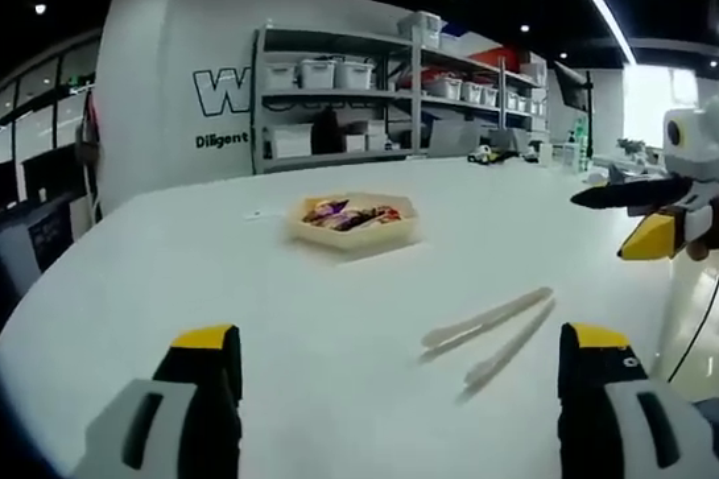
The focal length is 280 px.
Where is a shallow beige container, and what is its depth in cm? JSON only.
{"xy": [399, 231], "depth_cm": 37.0}
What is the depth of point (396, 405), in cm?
13.5
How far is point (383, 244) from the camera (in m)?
0.373
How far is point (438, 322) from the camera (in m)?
0.217
